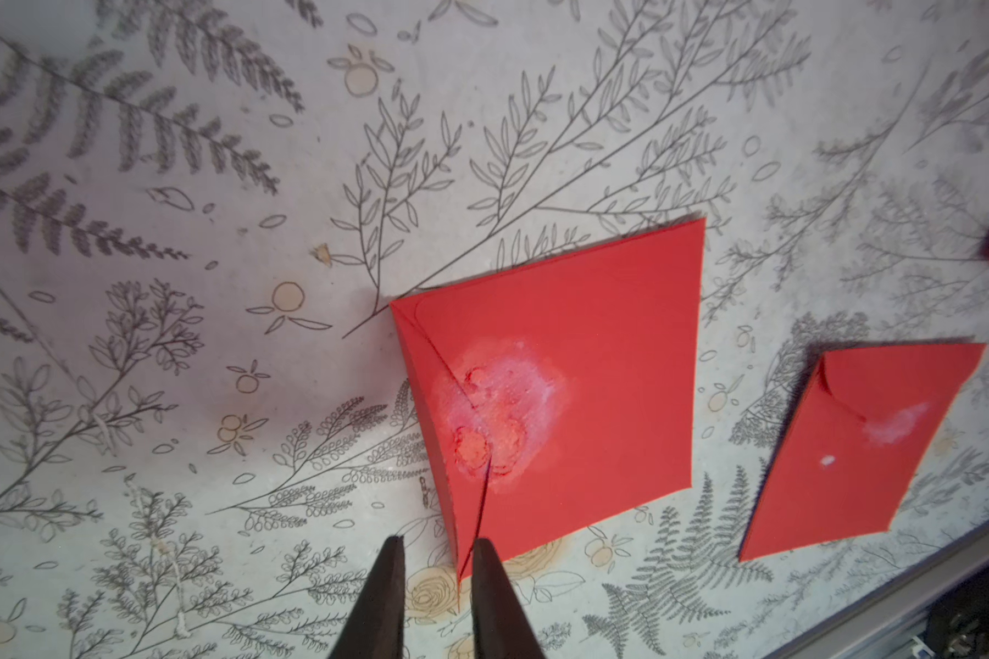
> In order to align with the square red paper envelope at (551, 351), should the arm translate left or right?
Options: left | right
right
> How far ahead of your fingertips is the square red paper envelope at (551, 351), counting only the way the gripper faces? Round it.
2 inches
